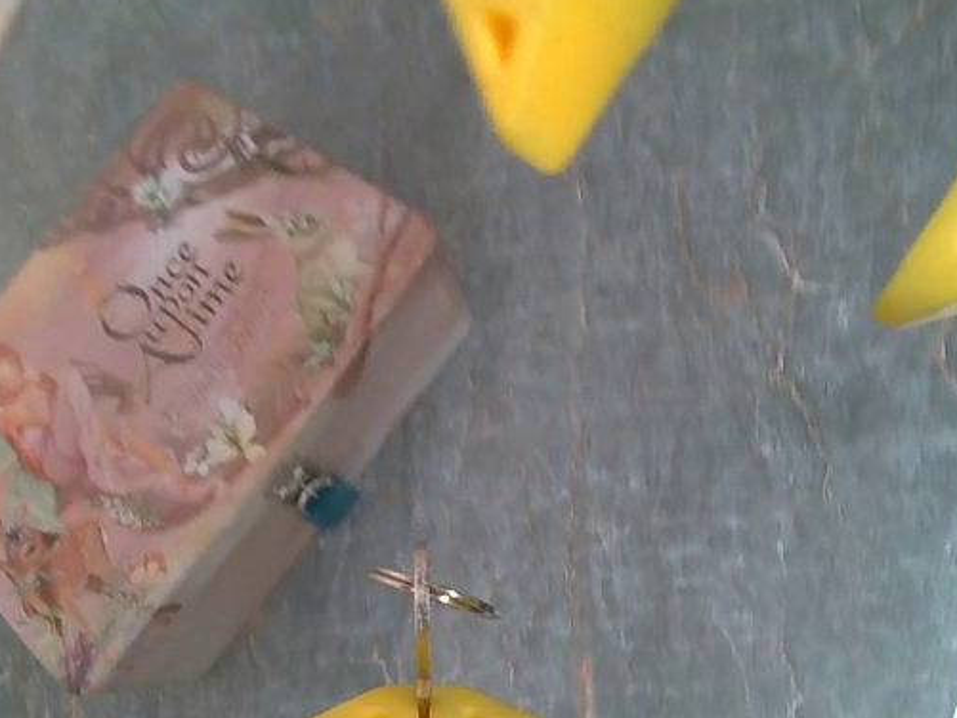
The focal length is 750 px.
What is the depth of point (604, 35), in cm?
9.5
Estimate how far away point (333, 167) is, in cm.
33.1
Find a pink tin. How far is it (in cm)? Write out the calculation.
Position in the image: (159, 365)
Opposite edges: (0, 614), (348, 174)
Size in the image = √((348 − 0)² + (614 − 174)²) = 561 px
Actual size ≈ 24.2 cm
Distance = focal length × actual size ÷ size in the image = 750 × 24.2 ÷ 561 = 32.4 cm
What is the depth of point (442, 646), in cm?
35.0
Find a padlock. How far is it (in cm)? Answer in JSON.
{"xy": [325, 495], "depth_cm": 34.6}
